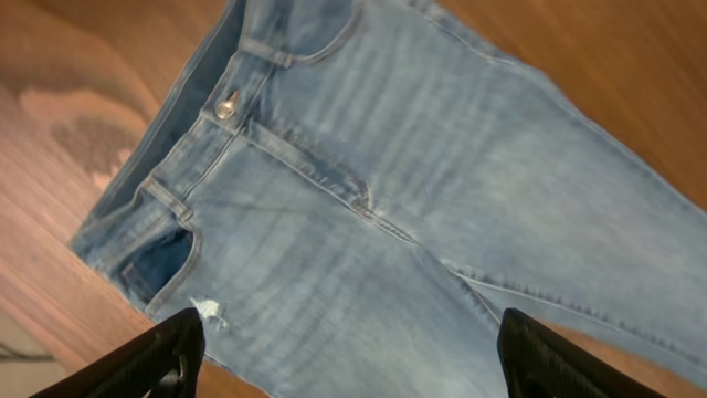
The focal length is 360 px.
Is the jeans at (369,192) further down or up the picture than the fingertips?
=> In the picture, the jeans at (369,192) appears further up.
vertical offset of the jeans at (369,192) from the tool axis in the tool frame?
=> The gripper should go 0.082 meters down.
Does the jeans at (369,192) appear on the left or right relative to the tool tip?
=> The answer is right.
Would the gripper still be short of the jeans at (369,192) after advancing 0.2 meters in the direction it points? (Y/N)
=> Y
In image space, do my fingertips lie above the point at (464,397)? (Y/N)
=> Y.
